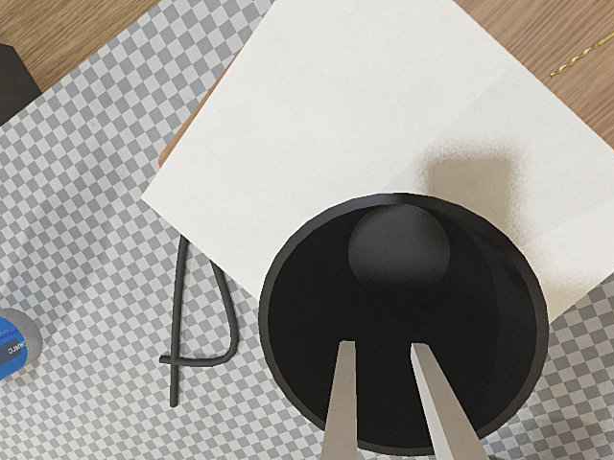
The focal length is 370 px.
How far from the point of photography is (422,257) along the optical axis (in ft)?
0.580

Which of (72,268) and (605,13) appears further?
(72,268)

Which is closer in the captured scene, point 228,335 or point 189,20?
point 189,20

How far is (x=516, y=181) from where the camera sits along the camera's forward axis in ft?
0.531

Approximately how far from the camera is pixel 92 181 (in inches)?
12.58

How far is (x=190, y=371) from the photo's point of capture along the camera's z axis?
338mm

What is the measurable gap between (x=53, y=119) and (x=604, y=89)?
401 millimetres

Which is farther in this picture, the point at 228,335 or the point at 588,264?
the point at 228,335

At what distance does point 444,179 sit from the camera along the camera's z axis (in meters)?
0.170

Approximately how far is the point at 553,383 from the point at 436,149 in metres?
0.218

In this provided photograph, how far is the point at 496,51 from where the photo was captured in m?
0.153

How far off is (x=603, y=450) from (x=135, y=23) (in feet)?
1.562

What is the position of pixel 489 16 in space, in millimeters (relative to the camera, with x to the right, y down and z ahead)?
(115, -134, 218)

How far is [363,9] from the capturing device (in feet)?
0.537

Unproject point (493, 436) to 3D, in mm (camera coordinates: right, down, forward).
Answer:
(151, 166, 280)

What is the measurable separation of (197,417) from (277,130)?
11.33 inches

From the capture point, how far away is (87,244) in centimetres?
33.5
